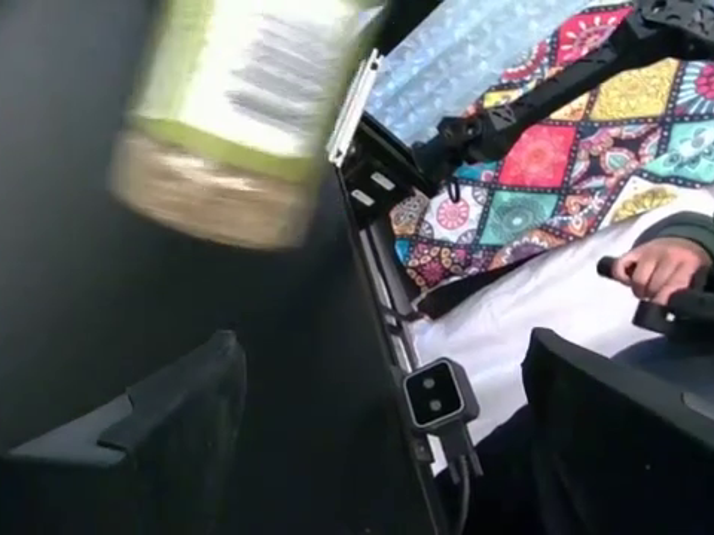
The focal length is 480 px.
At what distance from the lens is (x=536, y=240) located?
7.069 feet

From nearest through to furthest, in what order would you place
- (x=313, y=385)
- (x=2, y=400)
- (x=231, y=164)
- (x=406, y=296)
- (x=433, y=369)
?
(x=231, y=164)
(x=2, y=400)
(x=313, y=385)
(x=433, y=369)
(x=406, y=296)

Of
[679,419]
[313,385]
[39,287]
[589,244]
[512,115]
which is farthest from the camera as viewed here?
[589,244]

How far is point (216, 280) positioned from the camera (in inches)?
11.83

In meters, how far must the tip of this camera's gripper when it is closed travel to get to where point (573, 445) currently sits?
0.042

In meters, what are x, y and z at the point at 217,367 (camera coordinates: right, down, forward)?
(-0.025, 0.018, 0.084)

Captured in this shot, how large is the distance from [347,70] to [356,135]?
602 millimetres

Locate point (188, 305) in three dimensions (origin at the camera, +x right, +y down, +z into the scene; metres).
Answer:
(-0.097, 0.022, 0.271)

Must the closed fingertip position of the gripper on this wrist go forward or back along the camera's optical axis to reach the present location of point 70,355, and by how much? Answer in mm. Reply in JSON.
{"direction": "forward", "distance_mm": 93}

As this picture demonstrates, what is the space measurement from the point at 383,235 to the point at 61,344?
258.5cm

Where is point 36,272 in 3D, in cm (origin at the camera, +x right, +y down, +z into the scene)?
(-14.5, 0.2, 21.1)

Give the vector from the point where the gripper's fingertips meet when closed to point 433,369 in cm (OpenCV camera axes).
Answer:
(5.4, 6.0, 27.2)

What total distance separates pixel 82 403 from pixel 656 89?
7.969 ft

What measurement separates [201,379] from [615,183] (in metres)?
2.272

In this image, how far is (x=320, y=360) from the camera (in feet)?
1.103

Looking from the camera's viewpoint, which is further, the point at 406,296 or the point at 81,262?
the point at 406,296

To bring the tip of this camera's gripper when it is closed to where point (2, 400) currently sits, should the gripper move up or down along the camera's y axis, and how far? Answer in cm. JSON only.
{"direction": "down", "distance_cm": 3.0}

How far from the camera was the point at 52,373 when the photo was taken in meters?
0.193

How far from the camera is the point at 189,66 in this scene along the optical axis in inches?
3.66

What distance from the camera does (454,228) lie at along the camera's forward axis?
2464 millimetres

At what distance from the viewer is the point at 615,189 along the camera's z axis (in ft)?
6.646

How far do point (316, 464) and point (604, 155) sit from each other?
2207 mm

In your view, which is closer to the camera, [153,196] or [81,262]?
[153,196]

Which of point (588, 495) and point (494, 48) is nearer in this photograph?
point (588, 495)

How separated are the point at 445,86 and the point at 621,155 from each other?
1100mm

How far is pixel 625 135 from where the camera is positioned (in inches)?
81.61

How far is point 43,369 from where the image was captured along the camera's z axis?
0.191m
